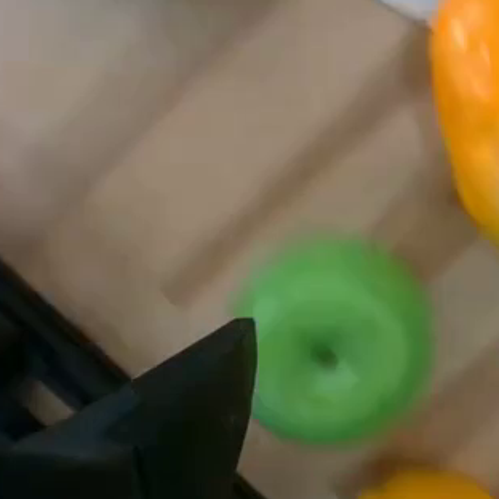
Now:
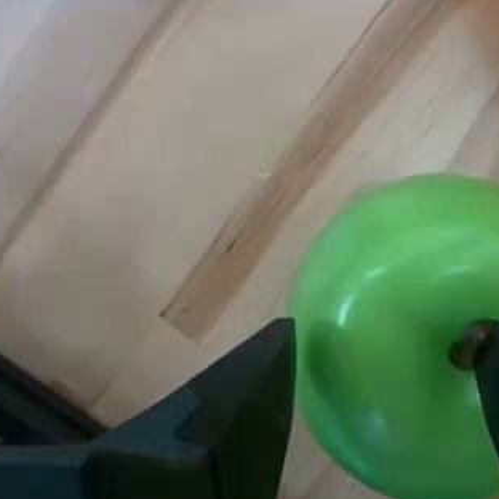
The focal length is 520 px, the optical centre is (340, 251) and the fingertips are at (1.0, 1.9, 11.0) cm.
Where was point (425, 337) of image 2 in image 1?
[312, 346]
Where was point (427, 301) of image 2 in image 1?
[312, 326]
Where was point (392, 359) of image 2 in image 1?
[286, 358]
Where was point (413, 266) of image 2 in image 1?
[300, 304]
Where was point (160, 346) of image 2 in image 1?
[154, 307]
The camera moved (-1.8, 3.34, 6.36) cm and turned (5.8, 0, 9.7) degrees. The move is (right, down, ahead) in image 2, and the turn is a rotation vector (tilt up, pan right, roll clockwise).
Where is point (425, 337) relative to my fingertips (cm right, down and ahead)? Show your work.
Match in image 1: (312, 346)
Lens distortion: small
With the camera's turn undone = (312, 346) rotated by (-5.8, 0, -9.7) degrees = (333, 405)
Shift in x = 333 - 425 = -92 px
Pixels from centre = 333 - 340 = -7 px
Depth = (focal length × move right - pixels from centre × move ahead) / shift = (520 × (-1.8) - (-7) × 6.36) / (-92) = (-936 - (-44.52)) / (-92) = -891.48 / (-92) = 9.7 cm
Right of the camera = (x - centre x) × depth / focal length = (425 - 340) × 9.7 / 520 = 1.6 cm
Down from the camera = (y - centre y) × depth / focal length = (337 - 251) × 9.7 / 520 = 1.6 cm
From the fingertips = (right, down, depth) - fingertips = (1.6, 1.6, 9.7) - (1.0, 1.9, 11.0) = (0.6, -0.3, -1.3) cm
Between the fingers? yes
